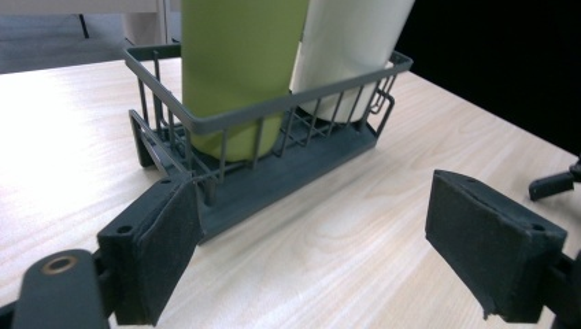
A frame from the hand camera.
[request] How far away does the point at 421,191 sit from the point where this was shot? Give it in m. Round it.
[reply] Estimated at 0.30 m.
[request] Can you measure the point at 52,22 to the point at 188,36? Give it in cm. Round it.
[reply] Close to 244 cm.
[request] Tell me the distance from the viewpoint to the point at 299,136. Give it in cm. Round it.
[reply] I'd say 29 cm.
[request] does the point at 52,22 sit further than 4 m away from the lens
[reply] no
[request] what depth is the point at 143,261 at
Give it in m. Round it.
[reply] Its depth is about 0.06 m.
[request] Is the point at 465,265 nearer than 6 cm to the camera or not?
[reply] no
